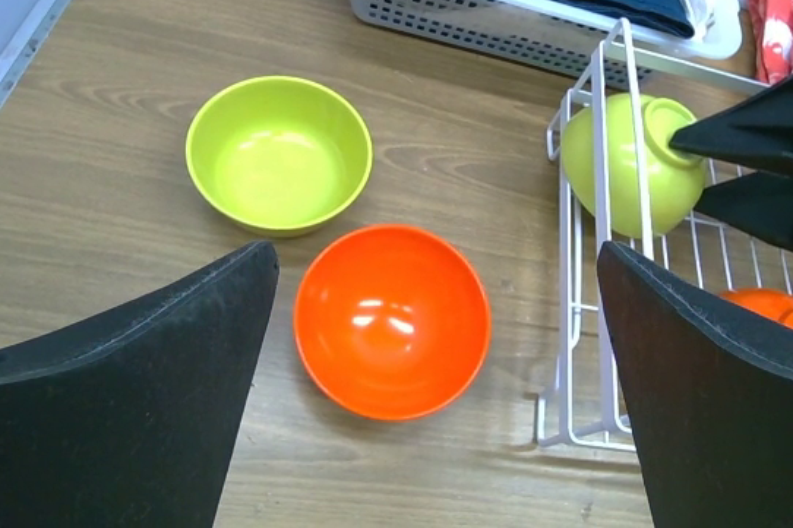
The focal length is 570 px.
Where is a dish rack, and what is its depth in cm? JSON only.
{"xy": [698, 249], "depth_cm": 48.0}
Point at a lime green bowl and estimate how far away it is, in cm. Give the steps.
Position in the image: (278, 148)
Edge pixels: (220, 94), (339, 213)
Size in the image = sqrt((339 - 220)**2 + (213 - 94)**2) = 168 px
Physical size ~ 10.7 cm
Distance = focal length * physical size / size in the image = 570 * 10.7 / 168 = 36.3 cm
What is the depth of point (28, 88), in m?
0.388
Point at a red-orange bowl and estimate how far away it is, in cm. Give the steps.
Position in the image: (392, 319)
Edge pixels: (294, 323), (490, 323)
Size in the image = 490 - 294 = 196 px
Physical size ~ 11.2 cm
Distance = focal length * physical size / size in the image = 570 * 11.2 / 196 = 32.6 cm
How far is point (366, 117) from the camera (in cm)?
45.1
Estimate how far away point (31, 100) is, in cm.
38.5
